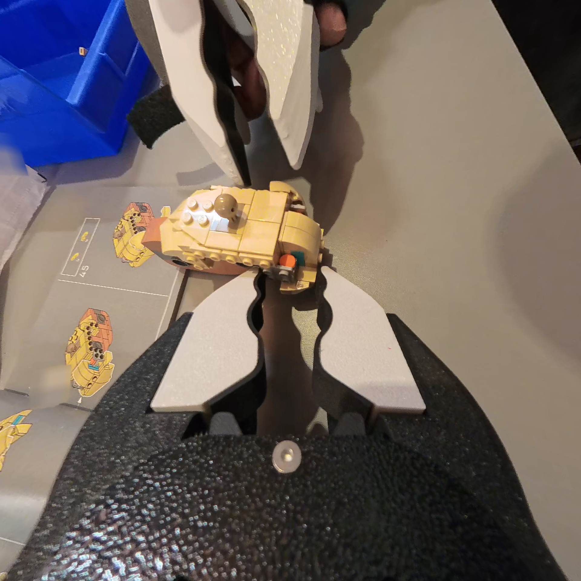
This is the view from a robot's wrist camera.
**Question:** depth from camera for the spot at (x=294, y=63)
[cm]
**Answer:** 10.0 centimetres

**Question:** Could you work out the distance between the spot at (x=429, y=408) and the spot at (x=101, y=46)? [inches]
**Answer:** 13.3 inches

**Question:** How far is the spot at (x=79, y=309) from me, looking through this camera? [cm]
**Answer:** 19.2 centimetres

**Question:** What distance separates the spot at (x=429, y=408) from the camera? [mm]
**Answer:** 62 millimetres

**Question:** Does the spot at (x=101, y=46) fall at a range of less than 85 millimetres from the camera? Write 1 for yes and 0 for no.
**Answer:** 0

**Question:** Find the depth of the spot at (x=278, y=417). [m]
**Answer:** 0.136 metres

